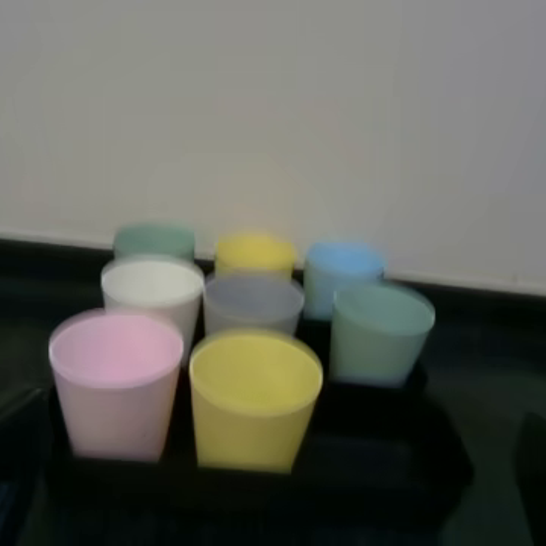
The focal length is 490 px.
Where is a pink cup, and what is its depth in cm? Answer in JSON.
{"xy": [112, 349], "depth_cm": 30.9}
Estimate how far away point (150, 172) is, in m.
0.475
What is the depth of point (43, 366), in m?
0.397
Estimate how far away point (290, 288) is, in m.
0.377
